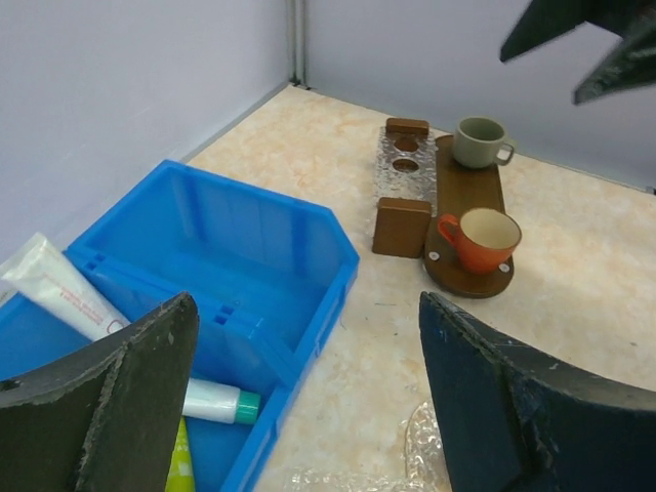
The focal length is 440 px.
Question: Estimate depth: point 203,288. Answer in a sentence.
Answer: The distance between the lens and point 203,288 is 19.8 inches.

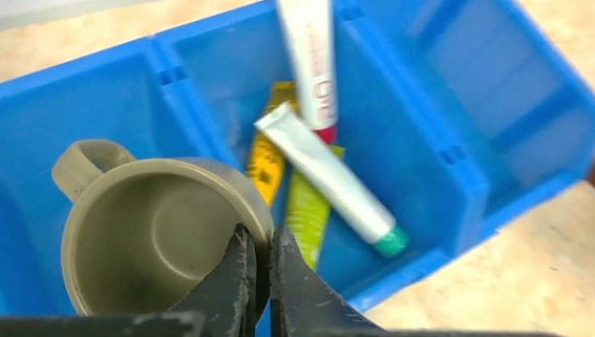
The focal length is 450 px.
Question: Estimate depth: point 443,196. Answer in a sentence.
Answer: The distance between the lens and point 443,196 is 13.3 inches.

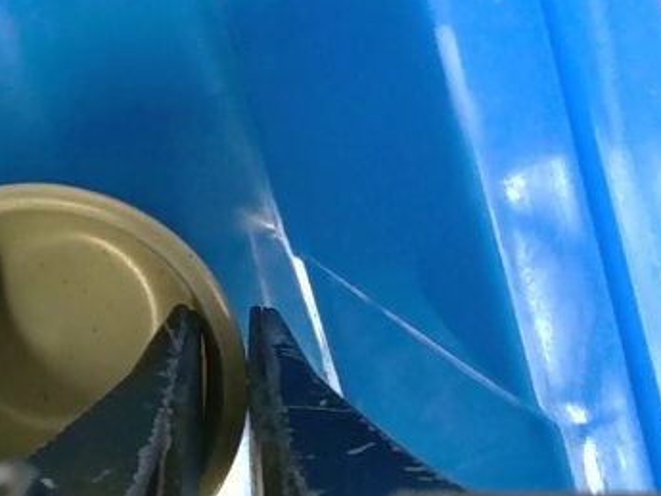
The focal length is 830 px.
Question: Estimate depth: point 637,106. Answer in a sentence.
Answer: The distance between the lens and point 637,106 is 3.2 inches.

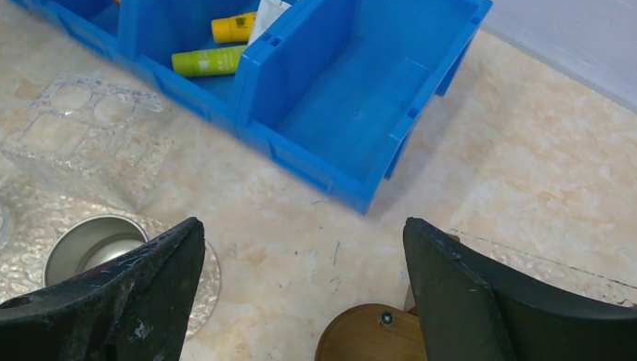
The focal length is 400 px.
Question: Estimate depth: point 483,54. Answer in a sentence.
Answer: The distance between the lens and point 483,54 is 20.4 inches.

